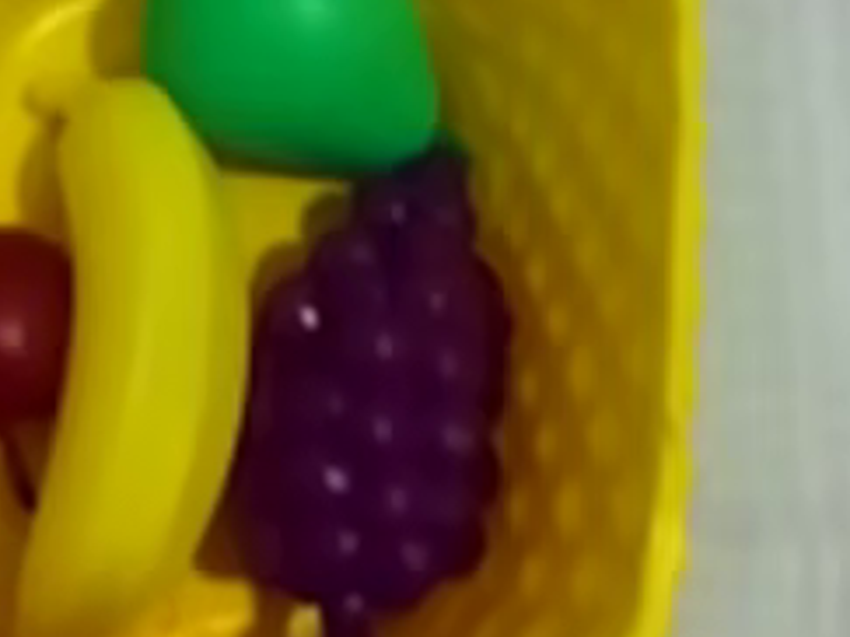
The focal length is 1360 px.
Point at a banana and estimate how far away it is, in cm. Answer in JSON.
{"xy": [152, 404], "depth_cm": 28.6}
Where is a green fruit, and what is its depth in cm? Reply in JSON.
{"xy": [292, 61], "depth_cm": 31.0}
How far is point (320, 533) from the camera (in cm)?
29.0
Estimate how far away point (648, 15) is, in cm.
27.7
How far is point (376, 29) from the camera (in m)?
0.31
